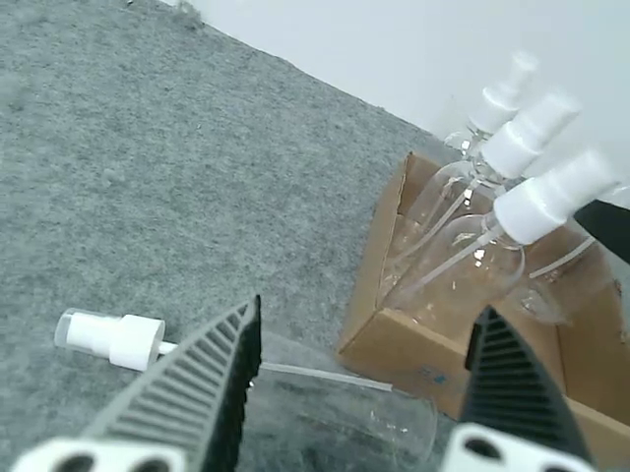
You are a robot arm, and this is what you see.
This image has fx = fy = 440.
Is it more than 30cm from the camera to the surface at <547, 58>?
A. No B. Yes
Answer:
B. Yes
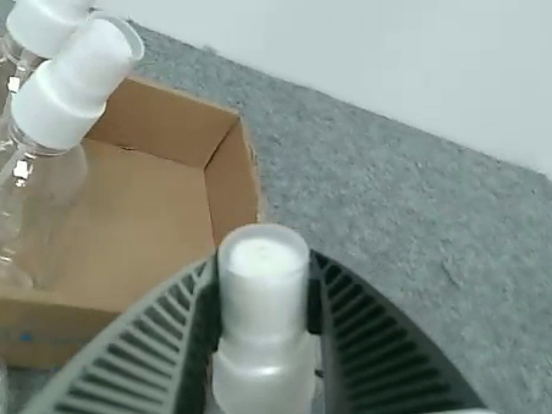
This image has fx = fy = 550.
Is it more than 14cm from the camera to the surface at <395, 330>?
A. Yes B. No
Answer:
B. No
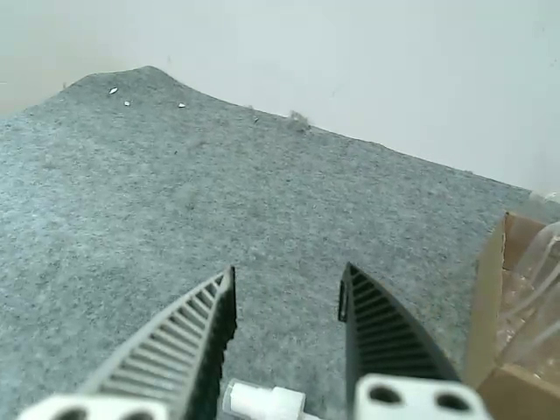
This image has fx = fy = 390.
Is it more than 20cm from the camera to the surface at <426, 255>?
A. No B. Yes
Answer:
B. Yes
